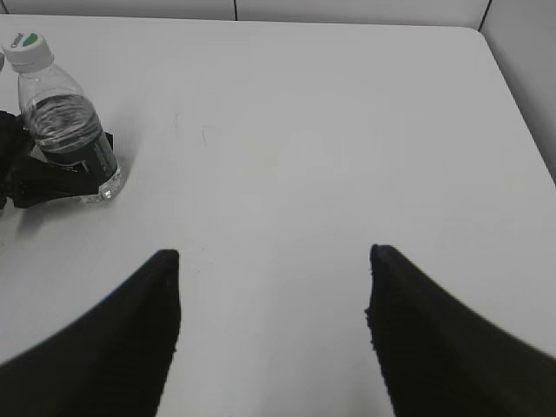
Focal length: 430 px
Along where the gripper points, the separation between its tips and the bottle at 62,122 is 270 mm.
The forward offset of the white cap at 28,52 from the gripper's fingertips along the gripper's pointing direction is 259 mm.
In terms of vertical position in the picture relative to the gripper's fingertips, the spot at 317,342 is further down.
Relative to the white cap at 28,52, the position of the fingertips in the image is lower.
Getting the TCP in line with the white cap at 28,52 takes 190 mm left and 34 mm up.
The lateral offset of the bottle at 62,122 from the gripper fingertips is 180 mm left.
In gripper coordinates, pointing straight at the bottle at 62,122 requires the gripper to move down.
